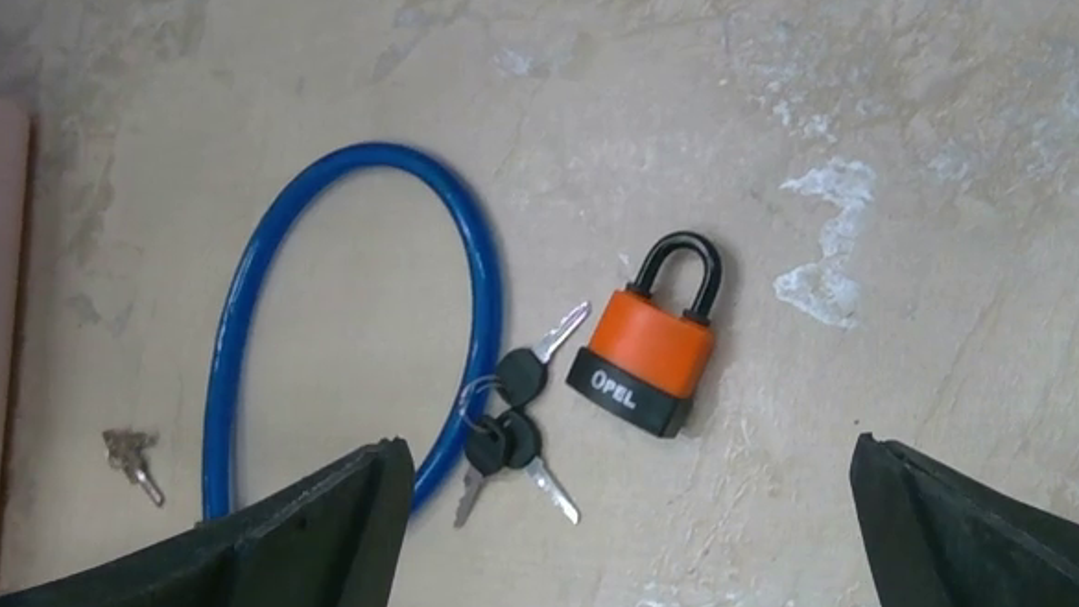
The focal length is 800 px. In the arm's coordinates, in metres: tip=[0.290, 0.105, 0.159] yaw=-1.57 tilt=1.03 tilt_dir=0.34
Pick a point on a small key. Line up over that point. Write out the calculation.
Small key: at (517, 423)
Going straight down, the gripper lands at: (841, 414)
Gap right in the picture ≈ -0.132 m
Gap up in the picture ≈ -0.005 m
Picture right, in the arm's axes = (cos(yaw), sin(yaw)) = (cos(-1.57), sin(-1.57)) = (0.001, -1.000)
Picture up, in the arm's axes = (-sin(yaw), cos(yaw)) = (1.000, 0.001)
Move = gap right · picture right + gap up · picture up = -0.132 · (0.001, -1.000) + (-0.005) · (1.000, 0.001) = (-0.005, 0.132) m
Goal = tip + move = (0.290, 0.105) + (-0.005, 0.132) = (0.285, 0.237) m
Length of the move = √((-0.005)² + 0.132²) = 0.132 m
Lined up to begin with (within 0.02 m)? 0.132 ≥ 0.02, so no
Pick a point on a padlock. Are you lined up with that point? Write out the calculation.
Padlock: at (637, 368)
Going straight down, the gripper lands at: (841, 414)
Gap right in the picture ≈ -0.067 m
Gap up in the picture ≈ 0.016 m
Picture right, in the arm's axes = (cos(yaw), sin(yaw)) = (cos(-1.57), sin(-1.57)) = (0.001, -1.000)
Picture up, in the arm's axes = (-sin(yaw), cos(yaw)) = (1.000, 0.001)
Move = gap right · picture right + gap up · picture up = -0.067 · (0.001, -1.000) + 0.016 · (1.000, 0.001) = (0.016, 0.067) m
Goal = tip + move = (0.290, 0.105) + (0.016, 0.067) = (0.306, 0.172) m
Length of the move = √(0.016² + 0.067²) = 0.069 m
Lined up (within 0.02 m)? 0.069 ≥ 0.02, so no
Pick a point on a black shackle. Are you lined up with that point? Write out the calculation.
Black shackle: at (690, 242)
Going straight down, the gripper lands at: (841, 414)
Gap right in the picture ≈ -0.051 m
Gap up in the picture ≈ 0.063 m
Picture right, in the arm's axes = (cos(yaw), sin(yaw)) = (cos(-1.57), sin(-1.57)) = (0.001, -1.000)
Picture up, in the arm's axes = (-sin(yaw), cos(yaw)) = (1.000, 0.001)
Move = gap right · picture right + gap up · picture up = -0.051 · (0.001, -1.000) + 0.063 · (1.000, 0.001) = (0.063, 0.051) m
Goal = tip + move = (0.290, 0.105) + (0.063, 0.051) = (0.353, 0.156) m
Length of the move = √(0.063² + 0.051²) = 0.081 m
Lined up (within 0.02 m)? 0.081 ≥ 0.02, so no
